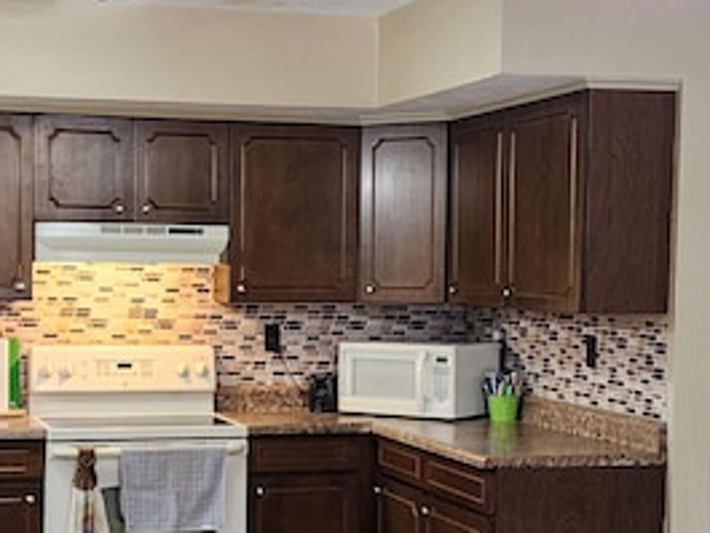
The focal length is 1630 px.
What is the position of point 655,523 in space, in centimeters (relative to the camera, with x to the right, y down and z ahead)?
(95, 81, 514)

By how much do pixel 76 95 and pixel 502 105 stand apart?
1.50 m

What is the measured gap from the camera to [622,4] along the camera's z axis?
5.08 m

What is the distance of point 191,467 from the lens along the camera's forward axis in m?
5.70

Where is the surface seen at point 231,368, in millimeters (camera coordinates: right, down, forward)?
(-499, 412, 6564)

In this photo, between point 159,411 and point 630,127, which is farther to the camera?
point 159,411

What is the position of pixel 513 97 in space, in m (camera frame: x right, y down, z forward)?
(0.53, -0.57, 5.60)

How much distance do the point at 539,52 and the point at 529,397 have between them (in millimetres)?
1700

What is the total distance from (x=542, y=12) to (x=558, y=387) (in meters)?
1.61

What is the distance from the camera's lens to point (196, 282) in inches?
256

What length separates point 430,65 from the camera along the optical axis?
5533 millimetres

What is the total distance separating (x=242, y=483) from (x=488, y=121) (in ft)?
5.15

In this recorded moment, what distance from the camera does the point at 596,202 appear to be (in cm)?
510

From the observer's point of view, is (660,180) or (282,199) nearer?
(660,180)

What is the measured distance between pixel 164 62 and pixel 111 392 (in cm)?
129

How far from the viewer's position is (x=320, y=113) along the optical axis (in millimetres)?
6163

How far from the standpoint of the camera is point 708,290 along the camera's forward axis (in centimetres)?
515

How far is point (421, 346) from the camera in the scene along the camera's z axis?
6167 mm

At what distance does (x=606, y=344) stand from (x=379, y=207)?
114 centimetres

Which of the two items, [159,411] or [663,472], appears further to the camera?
[159,411]

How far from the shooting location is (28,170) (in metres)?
5.98
